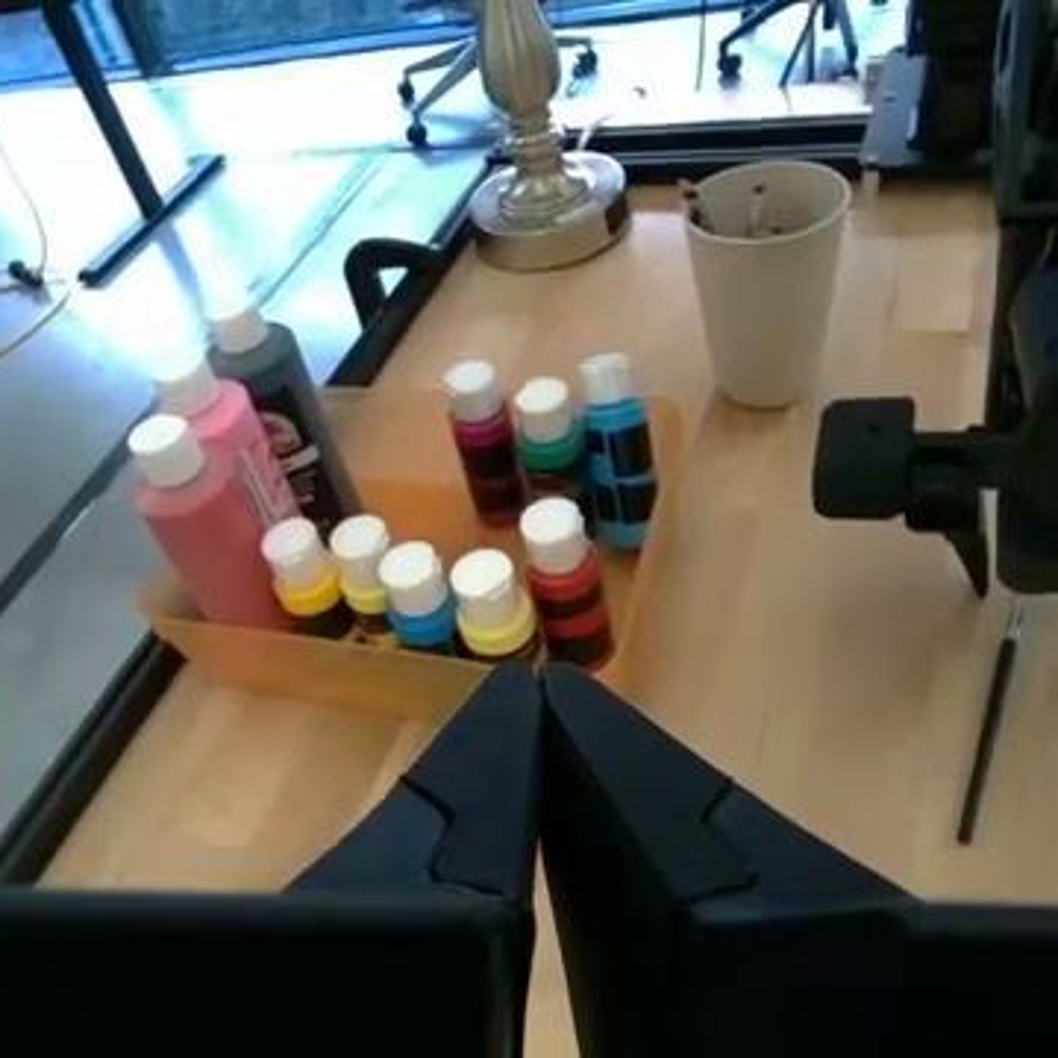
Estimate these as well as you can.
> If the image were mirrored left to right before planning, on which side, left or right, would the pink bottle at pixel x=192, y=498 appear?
right
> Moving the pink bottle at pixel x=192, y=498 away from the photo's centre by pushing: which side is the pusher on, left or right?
right
